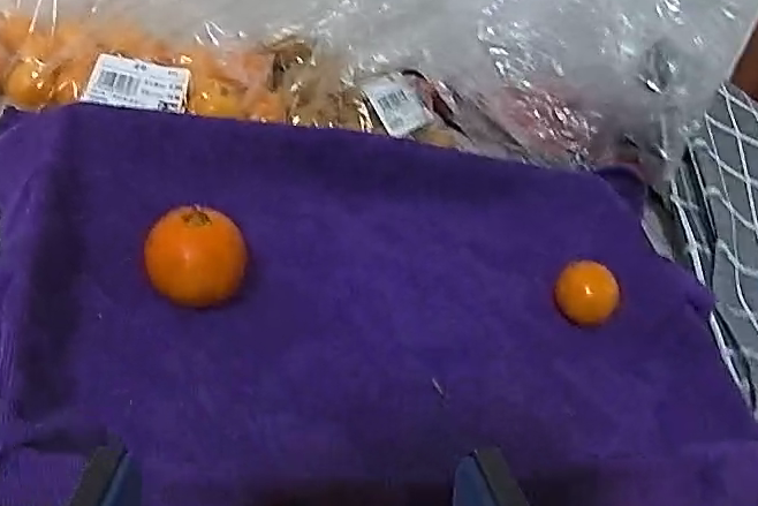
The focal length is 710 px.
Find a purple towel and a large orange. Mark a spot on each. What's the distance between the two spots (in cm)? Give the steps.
Purple towel: at (396, 333), depth ≈ 32.1 cm
Large orange: at (191, 249), depth ≈ 28.6 cm
Difference in the image plane ≈ 9.6 cm
Depth difference = 32.1 - 28.6 = 3.5 cm
Straight-line distance = sqrt(difference in the image plane^2 + depth difference^2) = sqrt(9.6^2 + 3.5^2) = 10.2 cm
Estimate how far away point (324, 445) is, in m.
0.266
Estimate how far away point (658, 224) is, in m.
0.471
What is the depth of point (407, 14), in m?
0.429
